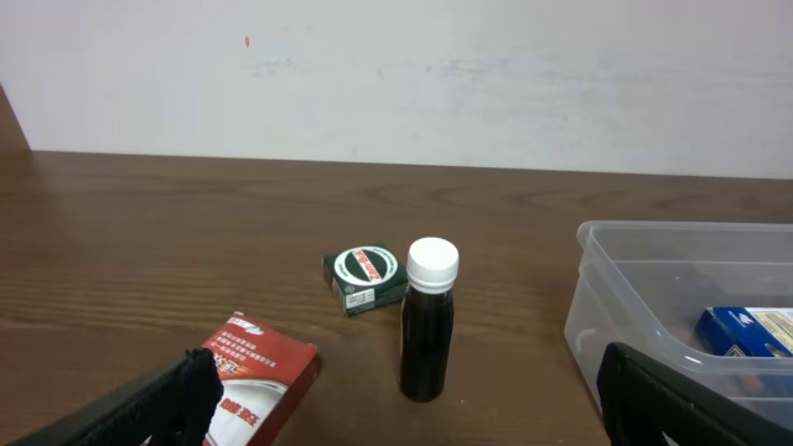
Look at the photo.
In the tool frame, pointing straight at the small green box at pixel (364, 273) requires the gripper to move down.
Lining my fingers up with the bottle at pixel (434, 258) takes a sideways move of 2.0 centimeters right.
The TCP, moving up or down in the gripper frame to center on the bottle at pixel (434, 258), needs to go 4.6 centimeters down.
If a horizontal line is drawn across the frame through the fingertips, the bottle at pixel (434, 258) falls above it.
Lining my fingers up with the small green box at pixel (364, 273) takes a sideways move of 3.0 centimeters left.
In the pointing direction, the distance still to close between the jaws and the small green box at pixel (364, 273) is 22.4 centimeters.
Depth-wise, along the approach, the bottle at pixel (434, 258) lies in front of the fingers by 12.6 centimeters.
